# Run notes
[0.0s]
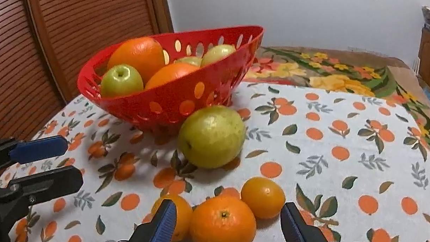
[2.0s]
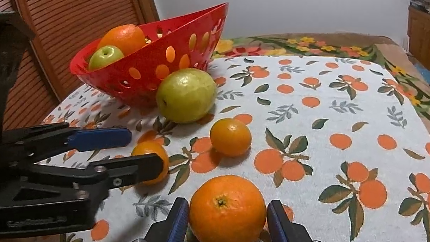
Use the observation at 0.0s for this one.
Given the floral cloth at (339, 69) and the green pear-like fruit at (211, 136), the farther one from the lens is the floral cloth.
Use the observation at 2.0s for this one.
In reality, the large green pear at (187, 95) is 2.5 inches wide.
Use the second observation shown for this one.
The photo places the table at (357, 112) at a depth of 7.9 inches.
